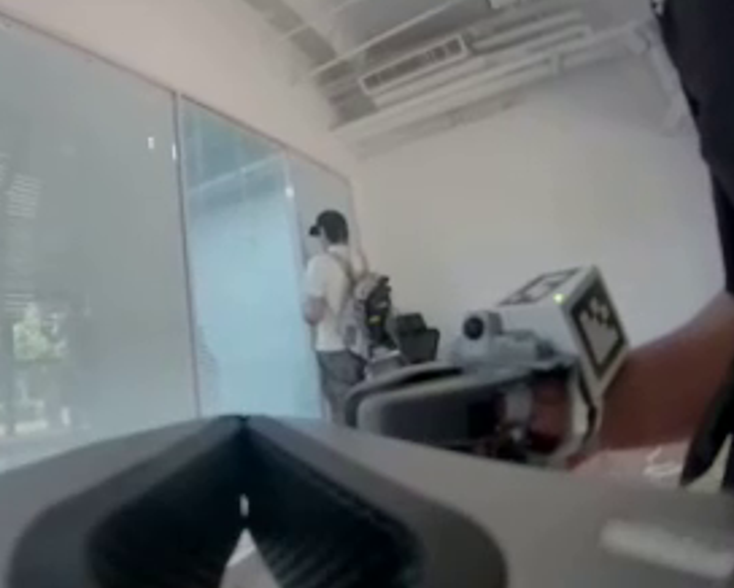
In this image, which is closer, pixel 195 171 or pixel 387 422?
pixel 387 422

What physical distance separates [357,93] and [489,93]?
1.141m

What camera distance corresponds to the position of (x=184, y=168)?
1.688 m

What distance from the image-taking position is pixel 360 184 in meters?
3.609

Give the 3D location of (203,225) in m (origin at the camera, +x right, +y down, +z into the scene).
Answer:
(-0.743, -0.311, 1.764)

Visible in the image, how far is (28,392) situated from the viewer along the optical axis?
3.092 feet

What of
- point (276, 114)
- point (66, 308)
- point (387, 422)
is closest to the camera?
point (387, 422)

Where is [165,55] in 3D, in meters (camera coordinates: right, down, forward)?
(-0.945, -1.201, 1.634)

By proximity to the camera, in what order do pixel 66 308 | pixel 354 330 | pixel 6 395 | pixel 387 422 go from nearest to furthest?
1. pixel 387 422
2. pixel 6 395
3. pixel 66 308
4. pixel 354 330

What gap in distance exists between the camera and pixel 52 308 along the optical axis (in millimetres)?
1044

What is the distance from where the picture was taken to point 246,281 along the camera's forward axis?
2.008 metres

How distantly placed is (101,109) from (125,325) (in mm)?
890

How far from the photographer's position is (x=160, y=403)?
141.9 cm

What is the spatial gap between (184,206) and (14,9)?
3.633ft

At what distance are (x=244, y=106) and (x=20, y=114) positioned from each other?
1463mm

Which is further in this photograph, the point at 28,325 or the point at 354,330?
the point at 354,330

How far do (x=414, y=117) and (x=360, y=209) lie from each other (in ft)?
2.993

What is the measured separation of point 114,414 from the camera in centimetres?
122.6

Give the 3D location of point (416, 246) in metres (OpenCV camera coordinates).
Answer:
(0.413, -0.379, 3.460)

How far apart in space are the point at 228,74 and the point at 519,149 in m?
2.334

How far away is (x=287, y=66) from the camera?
286.9 centimetres

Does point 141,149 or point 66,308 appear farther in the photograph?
point 141,149

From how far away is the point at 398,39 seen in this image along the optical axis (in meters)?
3.214
